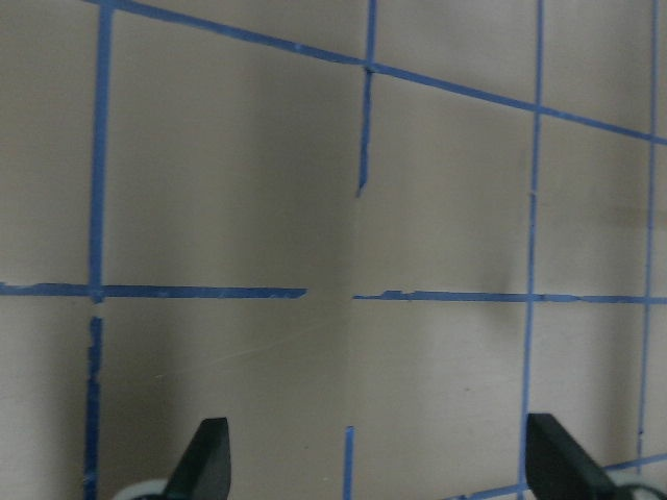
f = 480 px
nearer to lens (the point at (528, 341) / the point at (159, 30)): the point at (159, 30)
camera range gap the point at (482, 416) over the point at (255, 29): 0.132 m
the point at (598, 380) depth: 0.673 m
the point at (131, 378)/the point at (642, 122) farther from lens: the point at (642, 122)
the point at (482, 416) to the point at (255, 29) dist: 0.494 m
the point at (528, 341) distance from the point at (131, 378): 0.464 m
